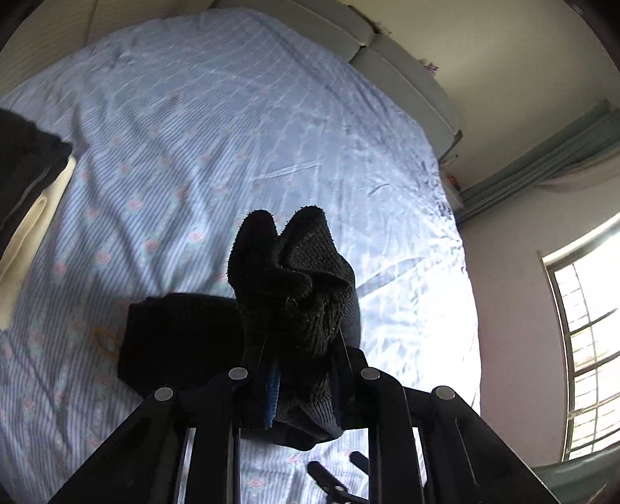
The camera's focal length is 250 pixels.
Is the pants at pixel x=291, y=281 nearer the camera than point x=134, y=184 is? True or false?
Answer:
True.
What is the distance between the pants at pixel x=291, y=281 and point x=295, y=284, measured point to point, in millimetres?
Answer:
Roughly 2 mm.
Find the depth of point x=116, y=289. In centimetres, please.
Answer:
Roughly 21.2 cm.
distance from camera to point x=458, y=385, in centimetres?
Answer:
Roughly 55.9 cm.
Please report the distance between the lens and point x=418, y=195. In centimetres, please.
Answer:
Roughly 89.5 cm.
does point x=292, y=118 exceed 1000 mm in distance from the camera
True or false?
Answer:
False.
